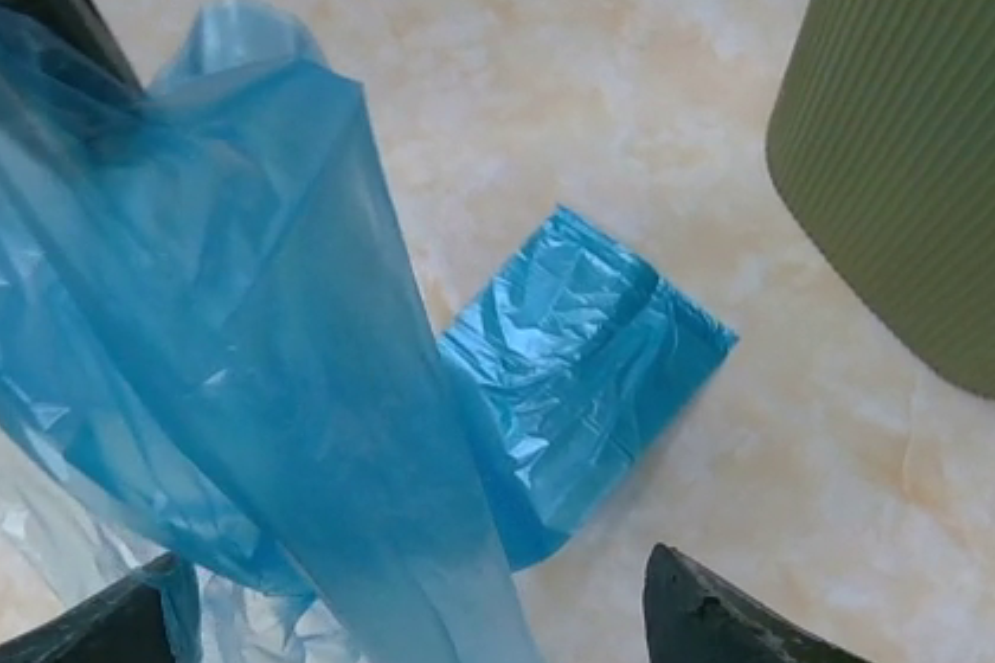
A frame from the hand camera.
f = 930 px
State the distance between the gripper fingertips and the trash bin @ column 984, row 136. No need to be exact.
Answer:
0.26 m
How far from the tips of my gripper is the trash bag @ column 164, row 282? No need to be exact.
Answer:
0.06 m
